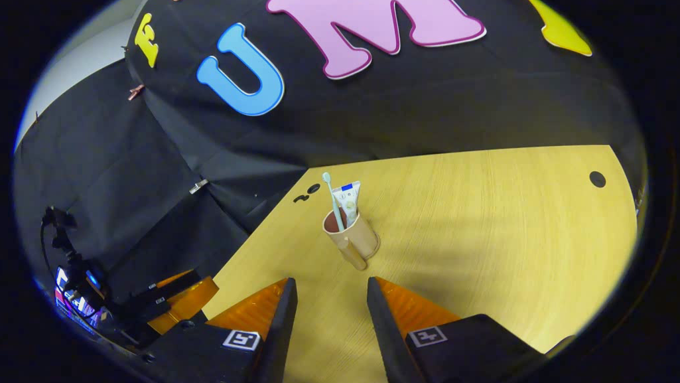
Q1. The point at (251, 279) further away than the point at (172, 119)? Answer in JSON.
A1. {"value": false}

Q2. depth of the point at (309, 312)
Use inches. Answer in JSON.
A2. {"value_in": 14.1}

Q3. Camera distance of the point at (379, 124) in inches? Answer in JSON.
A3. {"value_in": 20.9}

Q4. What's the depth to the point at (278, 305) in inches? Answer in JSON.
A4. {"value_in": 4.0}

